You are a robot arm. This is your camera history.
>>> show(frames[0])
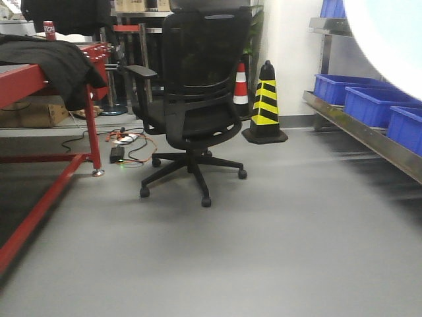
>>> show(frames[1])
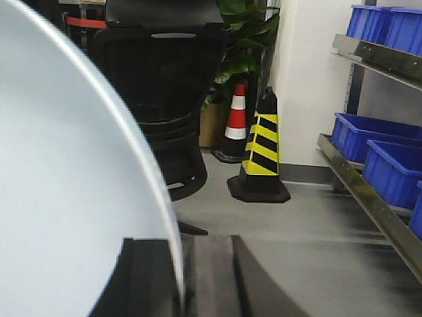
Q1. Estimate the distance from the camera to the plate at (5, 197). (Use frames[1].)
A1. 0.14 meters

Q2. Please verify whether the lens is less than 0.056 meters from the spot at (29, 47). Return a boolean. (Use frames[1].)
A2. false

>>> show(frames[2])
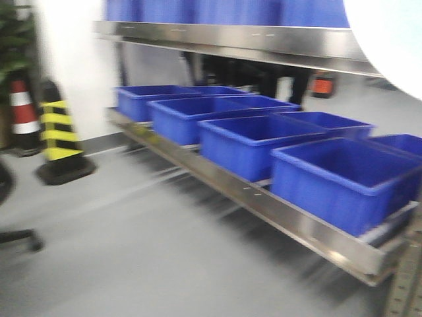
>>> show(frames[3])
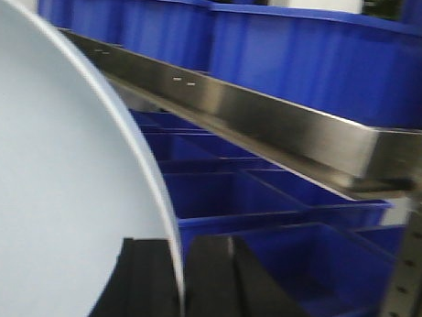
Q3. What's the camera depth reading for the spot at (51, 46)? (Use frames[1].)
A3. 0.11 meters

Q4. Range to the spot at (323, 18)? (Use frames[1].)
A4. 2.54 meters

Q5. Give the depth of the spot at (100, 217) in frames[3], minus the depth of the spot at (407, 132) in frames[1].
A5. -2.28 meters

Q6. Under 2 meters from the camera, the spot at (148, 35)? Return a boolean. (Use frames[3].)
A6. true

